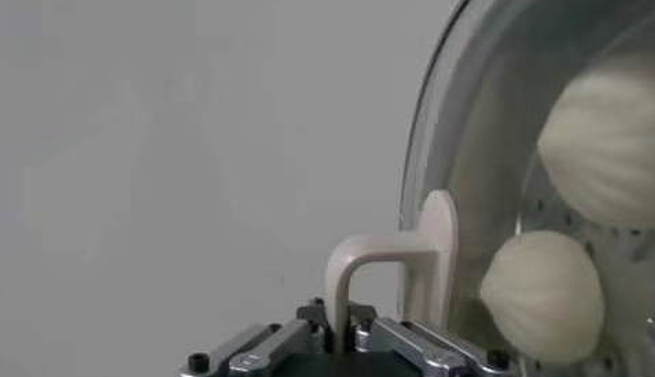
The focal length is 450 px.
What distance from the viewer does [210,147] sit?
520 millimetres

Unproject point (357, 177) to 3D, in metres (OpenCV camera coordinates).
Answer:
(0.035, -0.013, 0.541)

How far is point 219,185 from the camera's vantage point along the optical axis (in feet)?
1.72

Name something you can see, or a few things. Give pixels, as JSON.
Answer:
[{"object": "cover", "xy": [471, 99]}]

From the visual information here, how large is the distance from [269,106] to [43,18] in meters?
0.27

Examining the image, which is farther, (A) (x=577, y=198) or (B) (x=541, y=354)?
(B) (x=541, y=354)

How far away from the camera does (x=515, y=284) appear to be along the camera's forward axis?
25.6 cm

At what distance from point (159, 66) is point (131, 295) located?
10.64 inches

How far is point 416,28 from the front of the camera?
530mm

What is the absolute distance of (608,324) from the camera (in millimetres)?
239

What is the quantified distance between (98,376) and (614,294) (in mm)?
549

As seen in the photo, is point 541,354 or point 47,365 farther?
point 47,365

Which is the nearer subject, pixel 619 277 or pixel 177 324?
pixel 619 277

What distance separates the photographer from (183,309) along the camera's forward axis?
532 millimetres

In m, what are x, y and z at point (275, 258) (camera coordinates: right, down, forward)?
(-0.063, 0.084, 0.538)

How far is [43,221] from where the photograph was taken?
51.0 centimetres

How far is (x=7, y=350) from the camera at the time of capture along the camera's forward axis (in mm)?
519

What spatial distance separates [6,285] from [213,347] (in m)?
0.26
